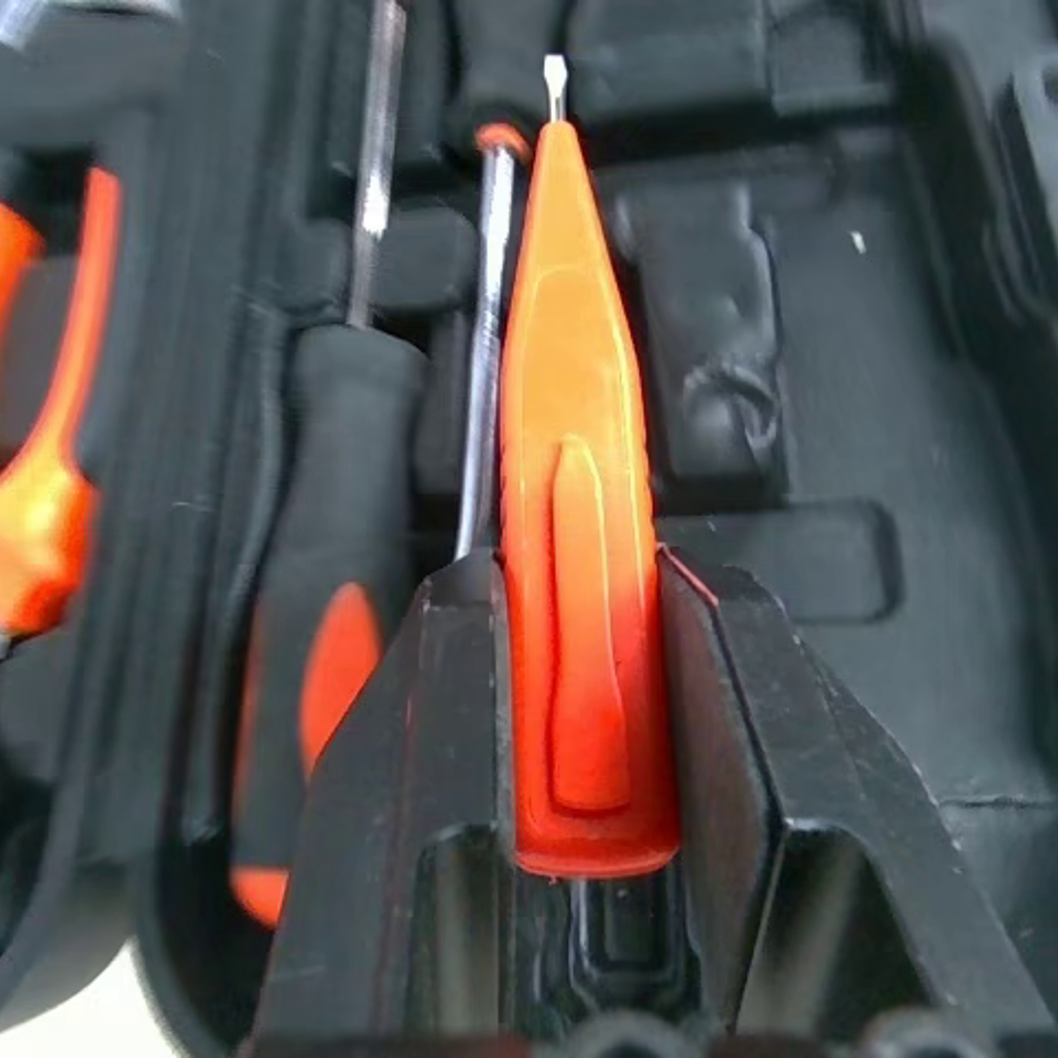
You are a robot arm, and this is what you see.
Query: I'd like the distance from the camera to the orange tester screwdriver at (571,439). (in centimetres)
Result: 9.8 cm
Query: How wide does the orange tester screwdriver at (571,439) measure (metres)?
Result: 0.016 m
